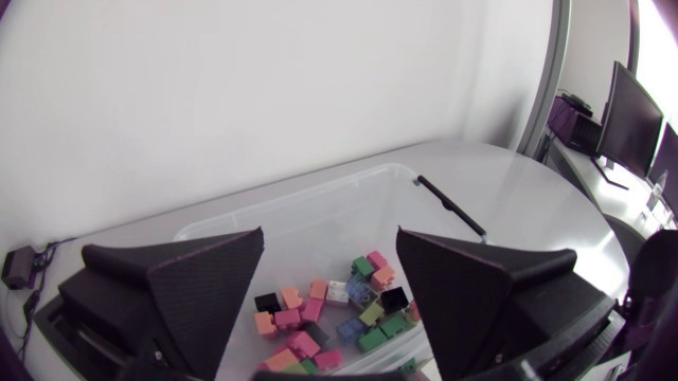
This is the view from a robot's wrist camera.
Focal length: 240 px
**Question:** Between the container at pixel column 317, row 189 and the spot at pixel column 306, row 269, what's closest to the camera?
[a] the spot at pixel column 306, row 269
[b] the container at pixel column 317, row 189
**Answer:** b

**Question:** what depth is the spot at pixel column 310, row 94 at
[a] 150.4 centimeters
[b] 47.7 centimeters
[c] 84.7 centimeters
[d] 267.0 centimeters
**Answer:** b

**Question:** What is the depth value of the spot at pixel column 310, row 217?
[a] 26.6 centimeters
[b] 16.5 centimeters
**Answer:** a

**Question:** Give an estimate of the distance between the container at pixel column 317, row 189 and the spot at pixel column 306, row 269.
[a] 6.4 centimeters
[b] 12.8 centimeters
[c] 25.6 centimeters
[d] 51.1 centimeters
**Answer:** b

